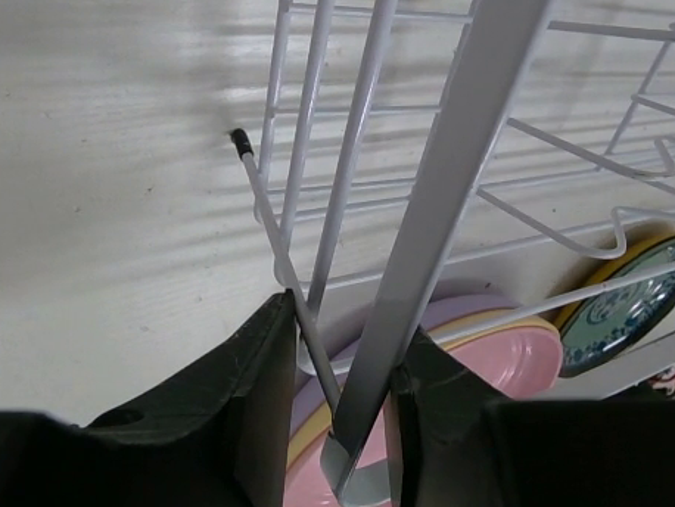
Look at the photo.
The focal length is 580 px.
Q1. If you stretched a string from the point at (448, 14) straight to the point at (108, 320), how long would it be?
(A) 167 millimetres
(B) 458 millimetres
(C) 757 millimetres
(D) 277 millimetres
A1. (A) 167 millimetres

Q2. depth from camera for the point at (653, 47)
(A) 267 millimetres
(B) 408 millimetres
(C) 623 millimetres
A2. (A) 267 millimetres

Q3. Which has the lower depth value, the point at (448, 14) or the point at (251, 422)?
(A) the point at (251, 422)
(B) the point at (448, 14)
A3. (A) the point at (251, 422)

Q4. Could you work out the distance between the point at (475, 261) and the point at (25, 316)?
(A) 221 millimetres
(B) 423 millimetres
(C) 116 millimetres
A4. (A) 221 millimetres

